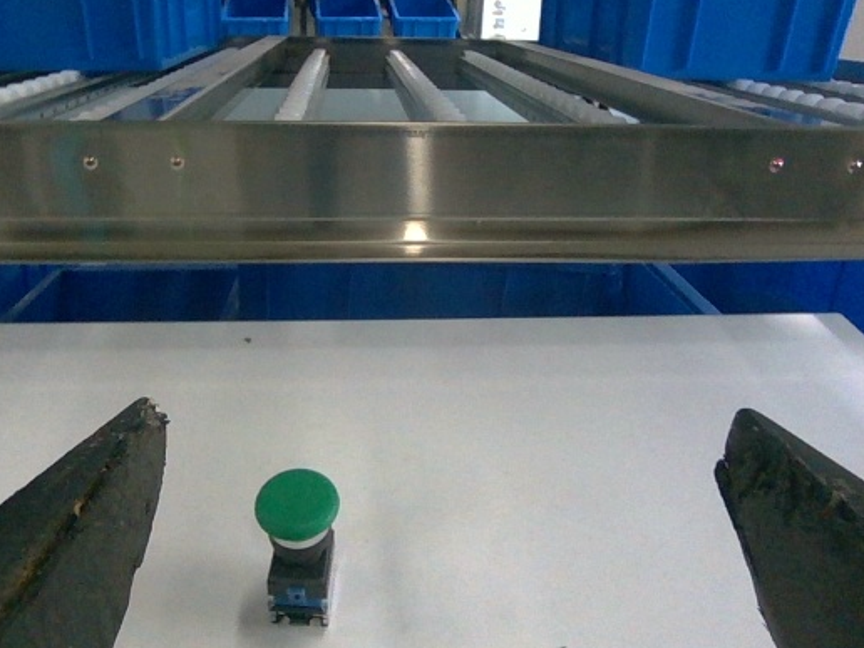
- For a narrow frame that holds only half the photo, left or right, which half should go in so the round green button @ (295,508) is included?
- Left
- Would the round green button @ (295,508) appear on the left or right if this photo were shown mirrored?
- Right
